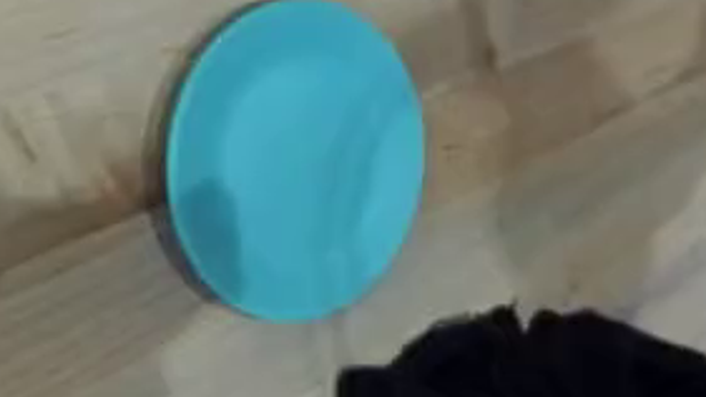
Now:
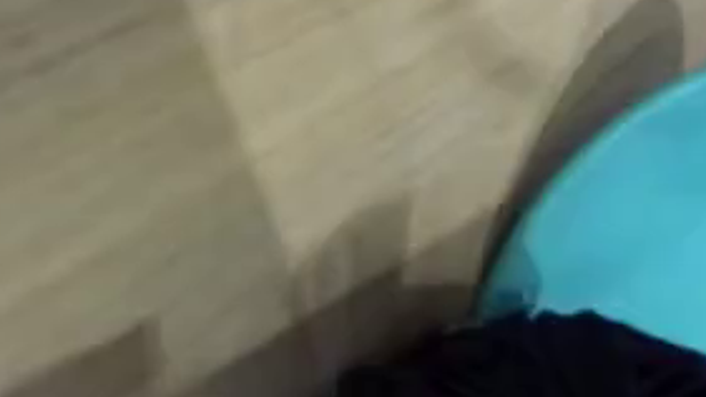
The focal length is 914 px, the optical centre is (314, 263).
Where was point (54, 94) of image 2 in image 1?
out of view
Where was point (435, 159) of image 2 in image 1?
[109, 62]
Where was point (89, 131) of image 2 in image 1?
out of view
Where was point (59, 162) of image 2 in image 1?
out of view
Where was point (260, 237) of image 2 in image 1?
out of view
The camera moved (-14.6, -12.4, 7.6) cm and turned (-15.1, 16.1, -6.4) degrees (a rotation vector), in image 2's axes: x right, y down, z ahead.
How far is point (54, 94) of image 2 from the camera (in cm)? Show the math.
Match in image 1: out of view, so can't triangulate
Depth: about 8.5 cm
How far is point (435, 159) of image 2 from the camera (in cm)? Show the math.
Match in image 1: (109, 62)
Lens distortion: small
Without the rotation = (109, 62) rotated by (15.1, -16.1, 6.4) degrees = (-184, -301)
Shift in x = -184 - 435 = -619 px
Pixels from centre = -184 - 314 = -498 px
Depth = (focal length * move right - pixels from centre * move ahead) / shift = (914 * (-14.6) - (-498) * 7.6) / (-619) = (-13344.4 - (-3784.8)) / (-619) = -9559.6 / (-619) = 15.4 cm
